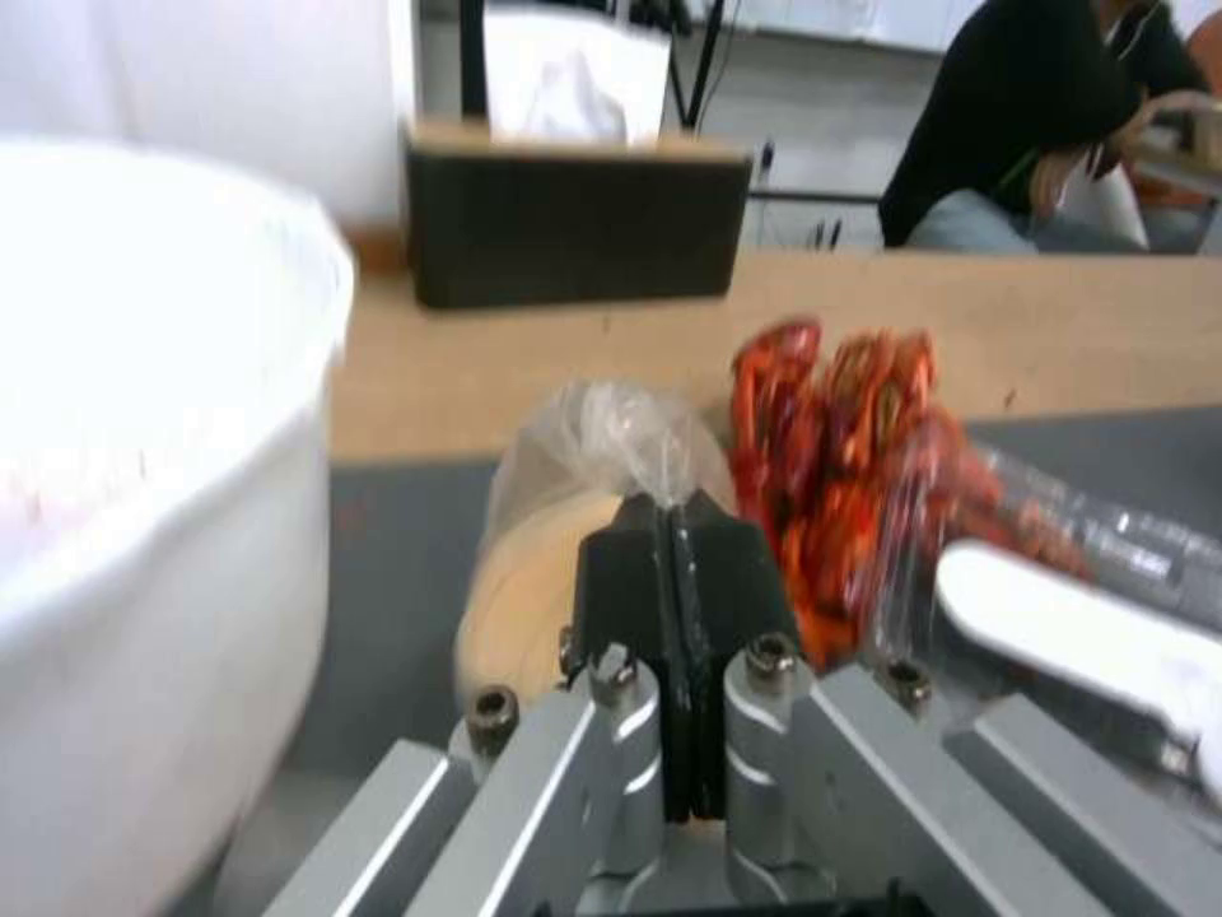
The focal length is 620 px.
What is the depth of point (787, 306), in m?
0.46
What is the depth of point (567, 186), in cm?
37.1
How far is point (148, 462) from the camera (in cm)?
21.3
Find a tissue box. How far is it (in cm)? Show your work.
Pixel: (519, 220)
Edges: (407, 215), (742, 215)
Apparent size = 742 − 407 = 335 px
True size ≈ 21.9 cm
Distance = focal length × true size ÷ apparent size = 620 × 21.9 ÷ 335 = 40.5 cm
